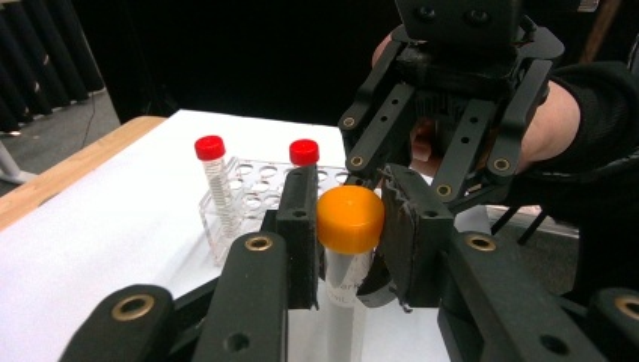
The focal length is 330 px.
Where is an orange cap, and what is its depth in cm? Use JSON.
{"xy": [348, 204], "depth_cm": 9.0}
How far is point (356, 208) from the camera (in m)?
0.089
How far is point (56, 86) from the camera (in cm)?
198.7
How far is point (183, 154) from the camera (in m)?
0.467
